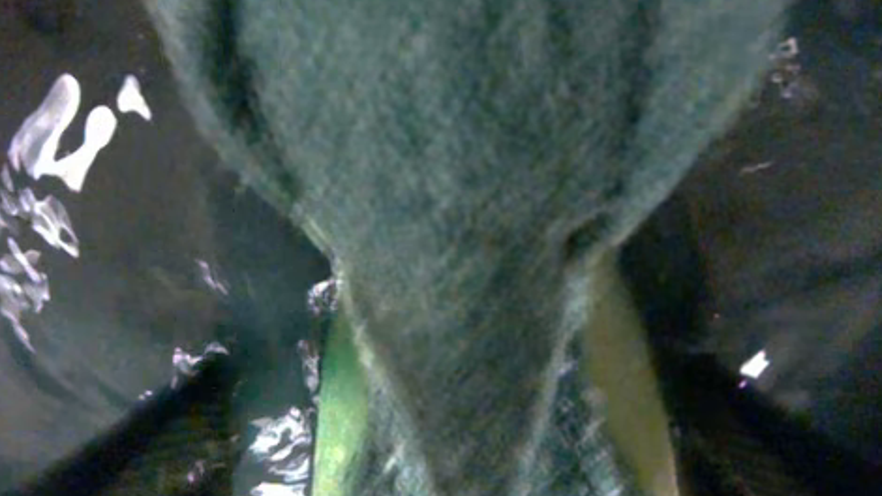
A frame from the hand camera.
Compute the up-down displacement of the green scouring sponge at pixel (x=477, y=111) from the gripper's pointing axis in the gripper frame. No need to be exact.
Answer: Up: 5 centimeters
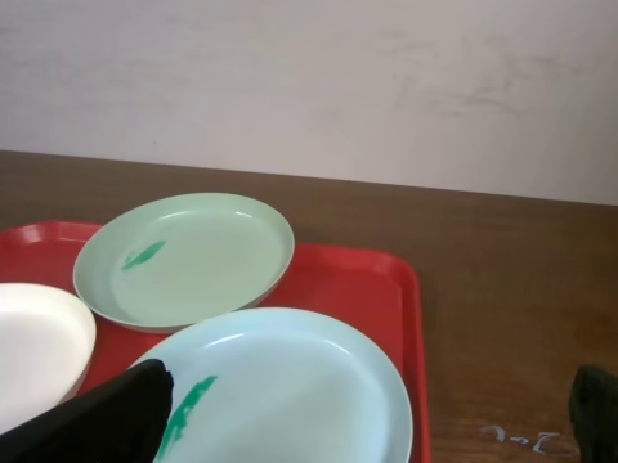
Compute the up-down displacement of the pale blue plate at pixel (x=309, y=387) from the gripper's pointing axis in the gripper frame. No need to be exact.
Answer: Down: 15 centimeters
